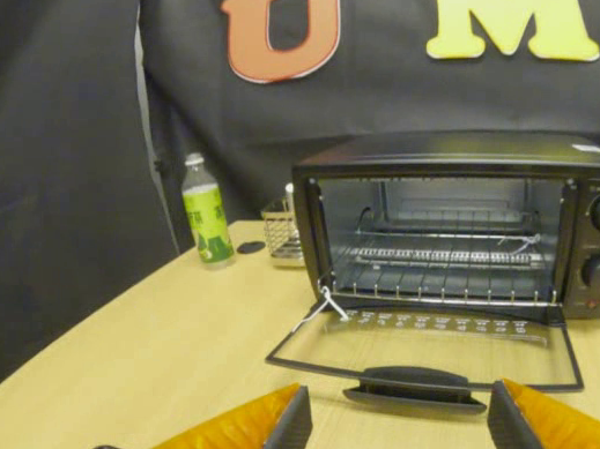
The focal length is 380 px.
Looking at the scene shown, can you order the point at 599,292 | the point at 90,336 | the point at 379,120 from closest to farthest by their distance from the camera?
the point at 599,292
the point at 90,336
the point at 379,120

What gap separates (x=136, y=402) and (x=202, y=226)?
0.334m

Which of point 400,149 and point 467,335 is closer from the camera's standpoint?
point 467,335

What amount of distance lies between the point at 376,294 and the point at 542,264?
19.1 centimetres

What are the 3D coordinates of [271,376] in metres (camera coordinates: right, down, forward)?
(-0.036, 0.167, 0.343)

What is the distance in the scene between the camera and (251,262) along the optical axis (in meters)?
0.642

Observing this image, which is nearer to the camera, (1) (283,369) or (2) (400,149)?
(1) (283,369)

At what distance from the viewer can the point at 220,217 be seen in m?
0.610

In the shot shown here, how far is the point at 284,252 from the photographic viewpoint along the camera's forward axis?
597 millimetres

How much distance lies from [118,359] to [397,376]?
1.192 ft

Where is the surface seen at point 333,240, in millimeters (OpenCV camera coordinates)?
(36, 20, 415)

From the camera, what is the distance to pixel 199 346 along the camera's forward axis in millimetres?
420

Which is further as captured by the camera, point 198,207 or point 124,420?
point 198,207

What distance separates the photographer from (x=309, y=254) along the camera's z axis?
1.338ft

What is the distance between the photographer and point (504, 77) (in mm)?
575

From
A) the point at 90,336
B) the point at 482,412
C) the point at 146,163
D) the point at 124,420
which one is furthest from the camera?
the point at 146,163

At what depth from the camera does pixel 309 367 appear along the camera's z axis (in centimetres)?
30.5

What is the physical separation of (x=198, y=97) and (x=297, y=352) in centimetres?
73.4

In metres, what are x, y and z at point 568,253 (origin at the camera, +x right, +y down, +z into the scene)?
(0.236, 0.026, 0.275)

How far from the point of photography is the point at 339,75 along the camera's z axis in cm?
70.6

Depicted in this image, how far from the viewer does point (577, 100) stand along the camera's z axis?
1.714 ft

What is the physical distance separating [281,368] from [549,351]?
263 millimetres

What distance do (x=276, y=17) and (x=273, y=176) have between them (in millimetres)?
419
